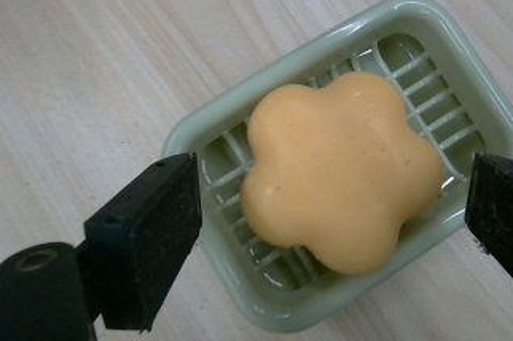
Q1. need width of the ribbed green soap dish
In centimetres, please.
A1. 8.7 cm.

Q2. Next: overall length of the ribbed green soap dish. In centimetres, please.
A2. 12.3 cm.

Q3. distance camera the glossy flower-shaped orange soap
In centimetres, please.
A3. 10.3 cm.

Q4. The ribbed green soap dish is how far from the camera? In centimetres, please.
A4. 13.4 cm.

